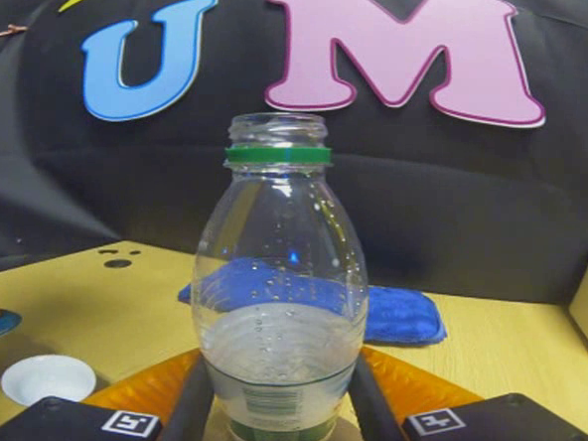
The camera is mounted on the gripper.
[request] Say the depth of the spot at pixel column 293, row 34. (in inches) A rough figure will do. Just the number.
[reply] 14
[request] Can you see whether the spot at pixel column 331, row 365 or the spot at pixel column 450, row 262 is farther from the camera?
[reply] spot at pixel column 450, row 262
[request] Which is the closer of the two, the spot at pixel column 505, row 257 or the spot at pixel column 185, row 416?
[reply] spot at pixel column 185, row 416
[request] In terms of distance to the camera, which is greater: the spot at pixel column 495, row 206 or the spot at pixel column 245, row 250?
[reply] spot at pixel column 495, row 206
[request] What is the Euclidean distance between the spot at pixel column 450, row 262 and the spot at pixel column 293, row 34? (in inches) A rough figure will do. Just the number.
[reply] 19
